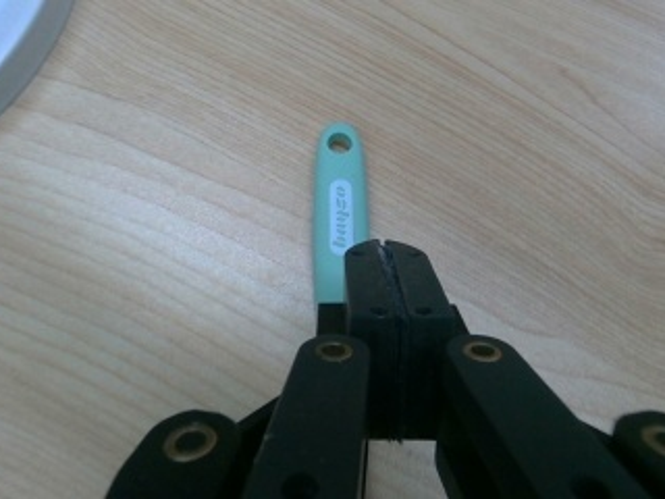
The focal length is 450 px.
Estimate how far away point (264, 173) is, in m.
0.149
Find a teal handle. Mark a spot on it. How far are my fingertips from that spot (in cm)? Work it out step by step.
Where the fingertips would meet: at (379, 275), depth ≈ 11.2 cm
Teal handle: at (339, 171), depth ≈ 14.3 cm
Forward = object depth - fingertip depth = 14.3 - 11.2 = 3.1 cm
Right of the fingertips ≈ -1.0 cm
Down from the fingertips ≈ -3.1 cm
Distance = √(forward² + right² + down²) = √(3.1² + (-1.0)² + (-3.1)²) = 4.5 cm
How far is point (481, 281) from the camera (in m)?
0.143
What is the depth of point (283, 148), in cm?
15.2
